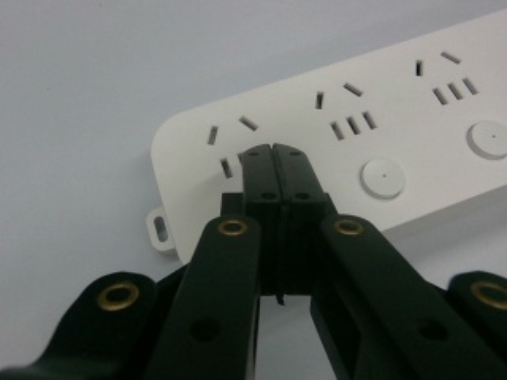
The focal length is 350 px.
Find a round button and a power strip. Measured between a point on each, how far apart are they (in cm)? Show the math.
Round button: at (381, 178), depth: about 11.8 cm
Power strip: at (433, 122), depth: about 12.6 cm
Offset in the image plane: about 3.1 cm
Depth offset = 12.6 - 11.8 = 0.8 cm
Distance = sqrt(offset in the image plane^2 + depth offset^2) = sqrt(3.1^2 + 0.8^2) = 3.2 cm
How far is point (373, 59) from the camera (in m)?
0.14
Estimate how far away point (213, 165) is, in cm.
12.3
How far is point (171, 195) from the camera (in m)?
0.12
